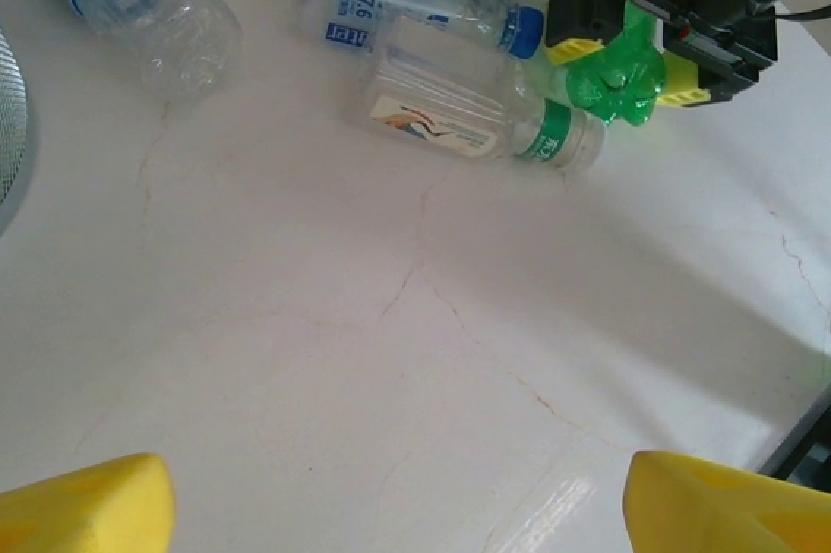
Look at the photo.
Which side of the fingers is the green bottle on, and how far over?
right 14.3 cm
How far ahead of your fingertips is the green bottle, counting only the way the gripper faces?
31.0 cm
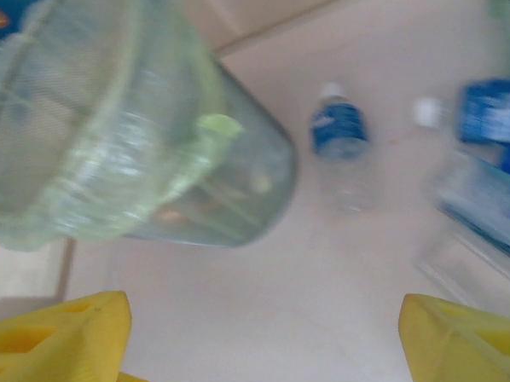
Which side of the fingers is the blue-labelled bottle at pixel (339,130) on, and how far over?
right 8.4 cm
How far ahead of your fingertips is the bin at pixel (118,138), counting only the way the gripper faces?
12.5 cm
